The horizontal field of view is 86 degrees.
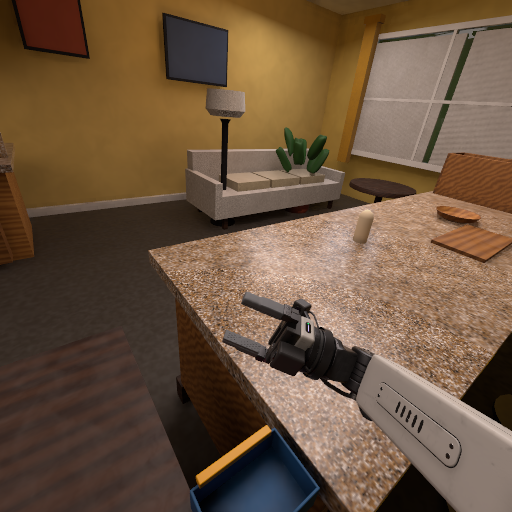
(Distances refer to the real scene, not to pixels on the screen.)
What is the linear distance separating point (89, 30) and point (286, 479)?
4.551 metres

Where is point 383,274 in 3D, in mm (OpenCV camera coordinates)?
(523, 76, 1121)

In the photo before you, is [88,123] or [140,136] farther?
[140,136]

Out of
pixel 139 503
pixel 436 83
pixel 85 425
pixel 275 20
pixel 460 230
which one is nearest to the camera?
pixel 139 503

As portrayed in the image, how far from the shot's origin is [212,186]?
339.3cm

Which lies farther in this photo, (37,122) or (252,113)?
(252,113)

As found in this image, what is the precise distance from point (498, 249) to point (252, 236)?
126.7 cm

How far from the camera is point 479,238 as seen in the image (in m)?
1.522

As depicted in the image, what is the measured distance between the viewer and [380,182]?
4.066m

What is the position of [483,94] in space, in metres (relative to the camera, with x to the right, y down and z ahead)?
(3.016, -2.141, 3.622)

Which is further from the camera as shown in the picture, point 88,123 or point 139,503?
point 88,123

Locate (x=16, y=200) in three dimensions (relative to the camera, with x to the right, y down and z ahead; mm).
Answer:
(-2280, -528, 2600)

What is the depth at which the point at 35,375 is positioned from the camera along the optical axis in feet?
2.152

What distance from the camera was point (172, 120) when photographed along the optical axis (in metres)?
4.160

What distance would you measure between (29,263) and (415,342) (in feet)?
10.659

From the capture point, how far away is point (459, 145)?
395.0 cm

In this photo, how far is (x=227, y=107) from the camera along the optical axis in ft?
10.116

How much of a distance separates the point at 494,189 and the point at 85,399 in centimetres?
287.1

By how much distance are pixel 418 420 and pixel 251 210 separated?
367.2cm

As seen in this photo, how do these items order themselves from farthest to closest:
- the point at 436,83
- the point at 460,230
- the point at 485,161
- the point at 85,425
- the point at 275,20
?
1. the point at 275,20
2. the point at 436,83
3. the point at 485,161
4. the point at 460,230
5. the point at 85,425

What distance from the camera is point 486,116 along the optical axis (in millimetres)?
3647

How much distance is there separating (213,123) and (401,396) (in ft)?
16.256

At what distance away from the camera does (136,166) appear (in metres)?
4.139
